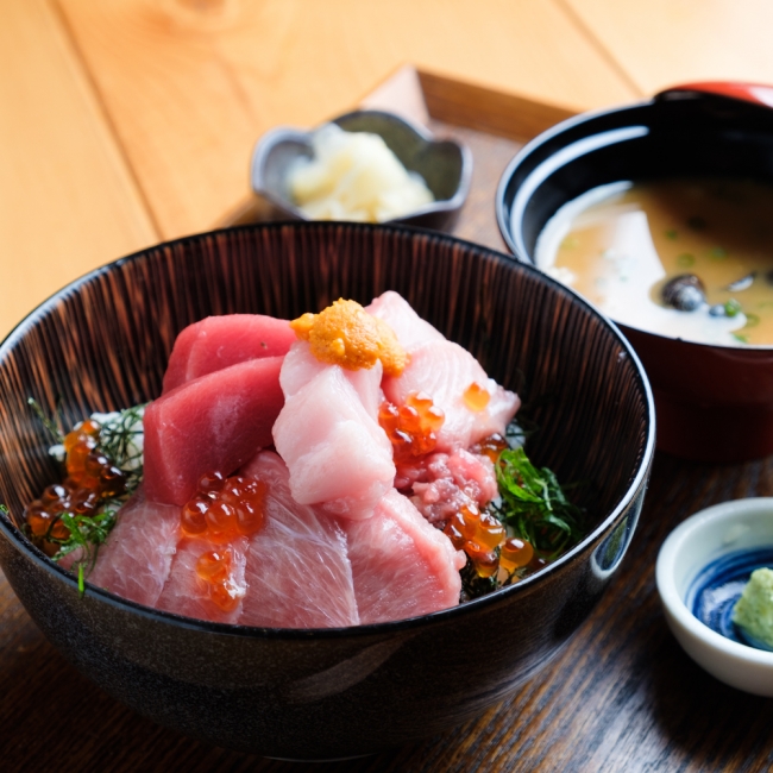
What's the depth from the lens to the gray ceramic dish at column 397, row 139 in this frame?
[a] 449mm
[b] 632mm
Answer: b
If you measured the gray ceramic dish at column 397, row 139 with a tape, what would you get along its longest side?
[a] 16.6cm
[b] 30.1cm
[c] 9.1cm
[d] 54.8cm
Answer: c
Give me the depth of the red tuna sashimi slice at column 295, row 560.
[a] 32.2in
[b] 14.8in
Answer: b
